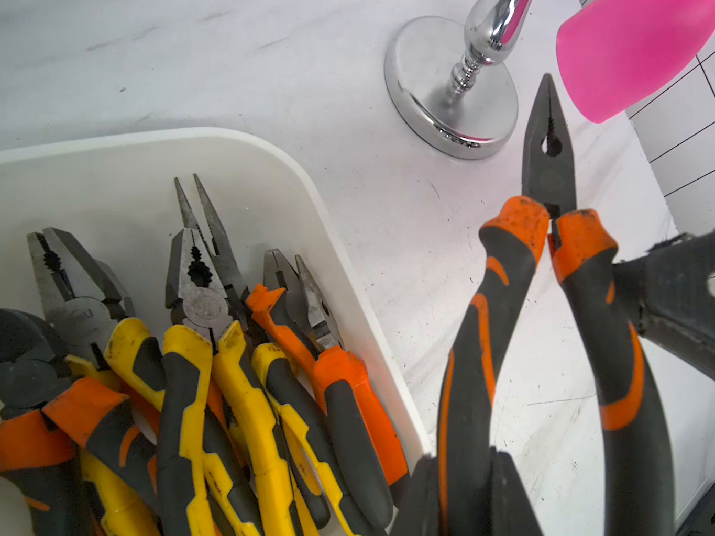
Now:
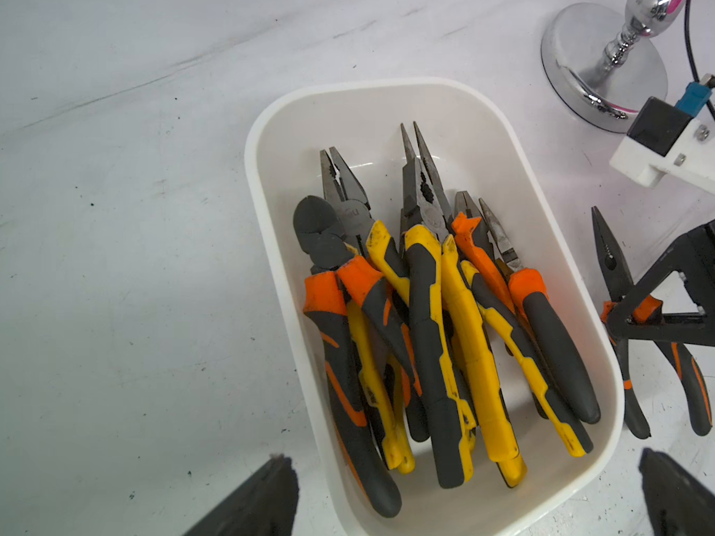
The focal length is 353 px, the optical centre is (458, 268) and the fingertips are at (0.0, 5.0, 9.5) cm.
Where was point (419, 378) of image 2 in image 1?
[165, 533]
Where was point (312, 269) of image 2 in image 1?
[3, 412]
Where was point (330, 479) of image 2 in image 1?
out of view
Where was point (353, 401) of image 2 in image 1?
out of view
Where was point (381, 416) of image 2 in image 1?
out of view
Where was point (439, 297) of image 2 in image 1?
[200, 417]
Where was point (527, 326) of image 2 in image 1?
[327, 423]
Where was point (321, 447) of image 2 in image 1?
out of view
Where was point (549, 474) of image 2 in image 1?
out of view
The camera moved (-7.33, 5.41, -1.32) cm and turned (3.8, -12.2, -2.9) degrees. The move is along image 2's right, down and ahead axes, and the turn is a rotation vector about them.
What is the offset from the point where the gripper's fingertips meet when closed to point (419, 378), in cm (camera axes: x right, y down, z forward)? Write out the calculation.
In image 1: (165, 533)
Lens distortion: small
With the camera's turn undone = (165, 533) rotated by (-3.8, 12.2, 2.9) degrees = (253, 518)
Shift in x = 253 − 419 = -166 px
Pixels from centre = 253 − 458 = -205 px
Depth = (focal length × move right − pixels from centre × move ahead) / shift = (353 × (-7.33) − (-205) × (-1.32)) / (-166) = (-2587.49 − 270.6) / (-166) = -2858.09 / (-166) = 17.2 cm
Right of the camera ≈ -1.9 cm
Down from the camera ≈ 5.0 cm
Offset = (right, down, depth) − fingertips = (-1.9, 5.0, 17.2) − (0.0, 5.0, 9.5) = (-1.9, 0.0, 7.7) cm
Between the fingers? no
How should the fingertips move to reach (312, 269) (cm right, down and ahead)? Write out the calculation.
In image 1: (3, 412)
Lens distortion: small
With the camera's turn undone = (3, 412) rotated by (-3.8, 12.2, 2.9) degrees = (149, 390)
Shift in x = 149 − 312 = -163 px
Pixels from centre = 149 − 458 = -309 px
Depth = (focal length × move right − pixels from centre × move ahead) / shift = (353 × (-7.33) − (-309) × (-1.32)) / (-163) = (-2587.49 − 407.88) / (-163) = -2995.37 / (-163) = 18.4 cm
Right of the camera = (x − centre x) × depth / focal length = (312 − 458) × 18.4 / 353 = -7.6 cm
Down from the camera = (y − centre y) × depth / focal length = (269 − 268) × 18.4 / 353 = 0.1 cm
Offset = (right, down, depth) − fingertips = (-7.6, 0.1, 18.4) − (0.0, 5.0, 9.5) = (-7.6, -4.9, 8.9) cm
Between the fingers? no
